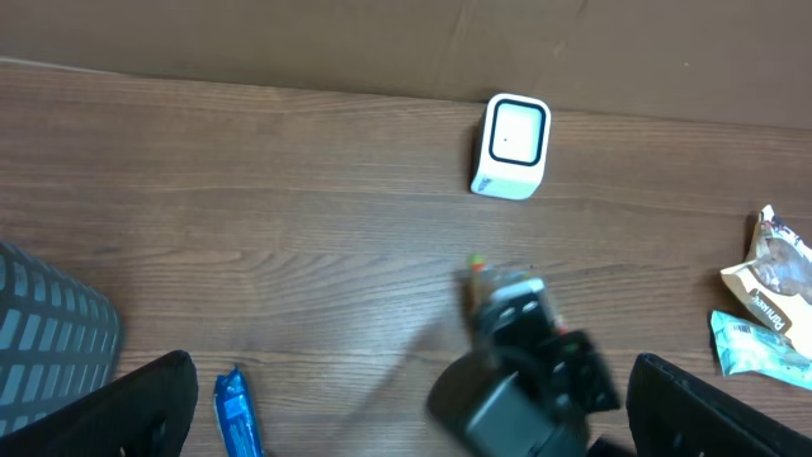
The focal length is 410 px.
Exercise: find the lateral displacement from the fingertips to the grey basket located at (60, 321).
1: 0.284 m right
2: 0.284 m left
2
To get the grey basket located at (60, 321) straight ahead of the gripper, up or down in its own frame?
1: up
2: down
2
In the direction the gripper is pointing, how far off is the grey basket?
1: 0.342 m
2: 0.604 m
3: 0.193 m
3
